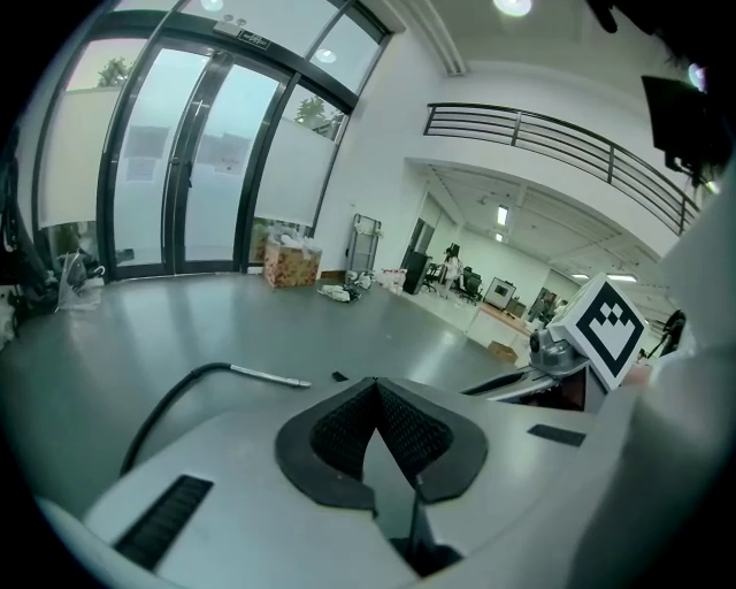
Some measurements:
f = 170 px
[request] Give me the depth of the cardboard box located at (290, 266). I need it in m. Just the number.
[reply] 1.85
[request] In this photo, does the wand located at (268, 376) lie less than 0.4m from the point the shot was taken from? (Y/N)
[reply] N
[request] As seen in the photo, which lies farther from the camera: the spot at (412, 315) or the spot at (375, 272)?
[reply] spot at (375, 272)
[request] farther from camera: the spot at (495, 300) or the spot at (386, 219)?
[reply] spot at (386, 219)
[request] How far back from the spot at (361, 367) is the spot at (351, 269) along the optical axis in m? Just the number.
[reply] 1.44
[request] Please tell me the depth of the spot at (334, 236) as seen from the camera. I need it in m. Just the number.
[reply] 2.36
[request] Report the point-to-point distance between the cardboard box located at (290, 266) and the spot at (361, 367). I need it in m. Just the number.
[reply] 1.37
